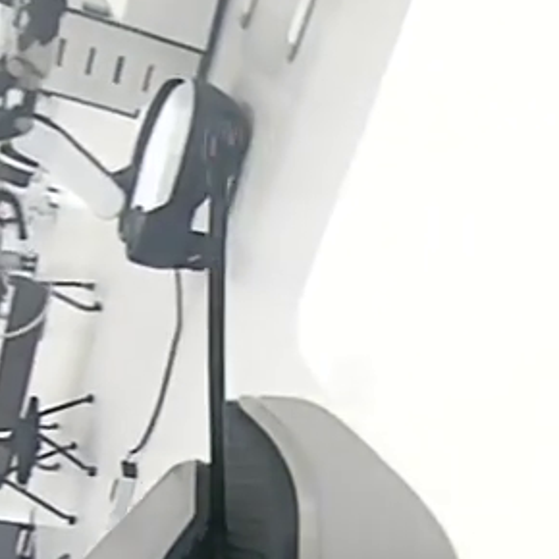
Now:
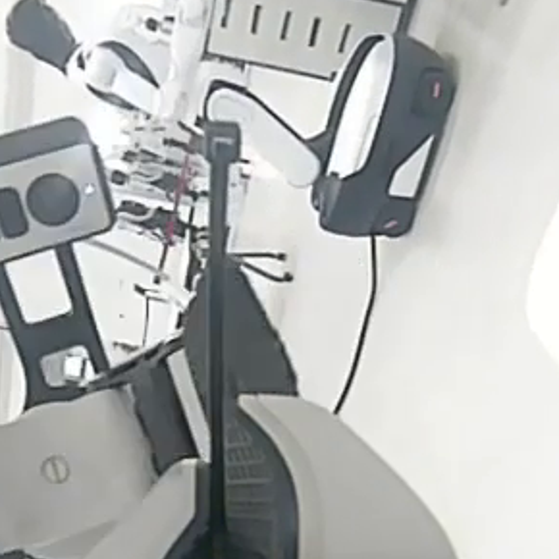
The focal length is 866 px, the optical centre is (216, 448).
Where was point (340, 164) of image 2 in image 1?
[144, 199]
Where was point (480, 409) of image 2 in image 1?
hidden
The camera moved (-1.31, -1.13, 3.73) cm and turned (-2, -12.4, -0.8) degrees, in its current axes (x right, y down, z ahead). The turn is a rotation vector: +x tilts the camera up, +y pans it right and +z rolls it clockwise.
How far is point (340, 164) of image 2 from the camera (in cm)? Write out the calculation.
Match in image 1: (144, 199)
Lens distortion: small
With the camera's turn undone = (144, 199) rotated by (2, 12.4, 0.8) degrees = (336, 165)
Parallax in x = 336 - 340 = -4 px, too small to triangulate
Depth ≈ 290.6 cm
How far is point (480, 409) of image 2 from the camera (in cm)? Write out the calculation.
Match in image 1: hidden, so can't triangulate
Depth ≈ 228.9 cm
